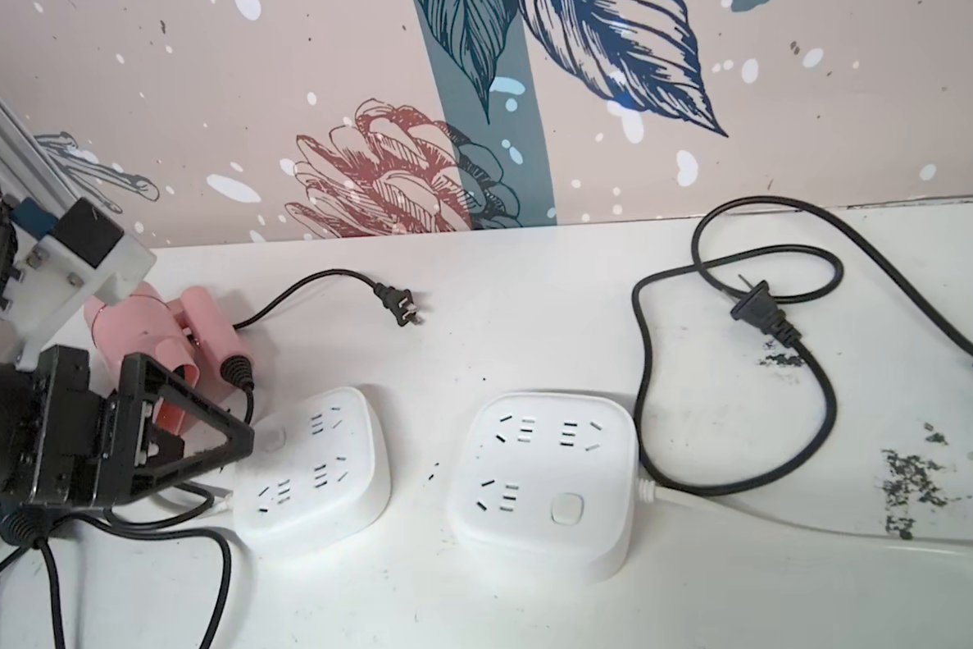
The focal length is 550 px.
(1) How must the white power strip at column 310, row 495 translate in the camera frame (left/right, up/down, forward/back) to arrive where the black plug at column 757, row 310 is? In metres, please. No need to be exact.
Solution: right by 0.28, up by 0.11, forward by 0.01
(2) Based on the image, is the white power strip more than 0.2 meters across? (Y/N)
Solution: N.
